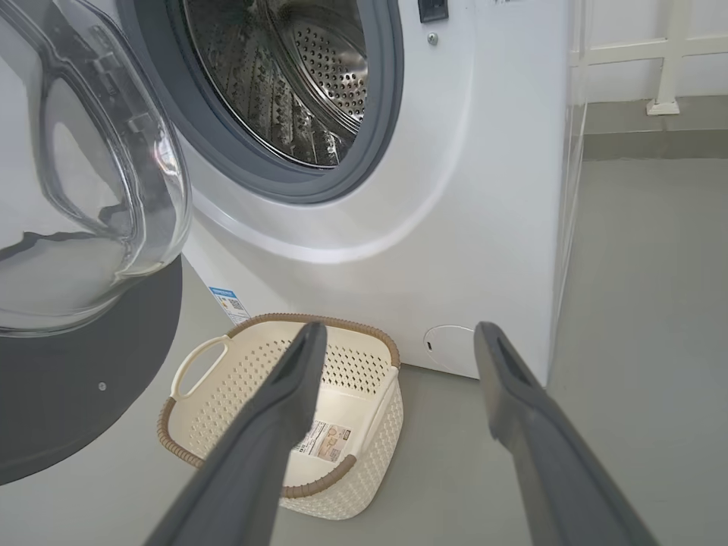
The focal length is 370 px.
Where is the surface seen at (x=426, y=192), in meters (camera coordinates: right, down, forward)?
(0.059, -0.077, 0.348)

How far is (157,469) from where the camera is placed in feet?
1.792

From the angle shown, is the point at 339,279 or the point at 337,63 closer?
the point at 339,279

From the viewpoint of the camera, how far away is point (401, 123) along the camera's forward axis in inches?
12.64

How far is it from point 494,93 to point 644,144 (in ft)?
2.308

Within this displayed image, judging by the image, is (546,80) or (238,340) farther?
(238,340)

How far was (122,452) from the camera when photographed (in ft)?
1.943

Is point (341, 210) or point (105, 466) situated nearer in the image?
point (341, 210)

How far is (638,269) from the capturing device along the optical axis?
569 millimetres

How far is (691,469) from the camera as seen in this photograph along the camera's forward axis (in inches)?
13.67

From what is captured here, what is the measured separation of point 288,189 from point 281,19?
13.78 inches

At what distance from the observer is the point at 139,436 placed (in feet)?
1.993

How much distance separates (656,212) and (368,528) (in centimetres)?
71.4

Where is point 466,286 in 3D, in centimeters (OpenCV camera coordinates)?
(10.9, 1.4, 38.7)

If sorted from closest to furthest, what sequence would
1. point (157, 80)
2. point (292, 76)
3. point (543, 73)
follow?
point (543, 73)
point (157, 80)
point (292, 76)

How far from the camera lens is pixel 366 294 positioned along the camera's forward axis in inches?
18.69

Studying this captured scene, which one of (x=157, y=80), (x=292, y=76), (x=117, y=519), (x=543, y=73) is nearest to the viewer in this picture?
(x=543, y=73)

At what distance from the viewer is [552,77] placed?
0.231 meters

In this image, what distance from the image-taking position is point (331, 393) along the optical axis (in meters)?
0.558

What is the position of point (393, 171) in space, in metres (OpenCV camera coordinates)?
(0.029, -0.098, 0.358)

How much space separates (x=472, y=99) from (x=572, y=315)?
1.320 feet

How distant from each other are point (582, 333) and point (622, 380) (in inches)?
3.31

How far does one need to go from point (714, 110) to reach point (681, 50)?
0.158 m
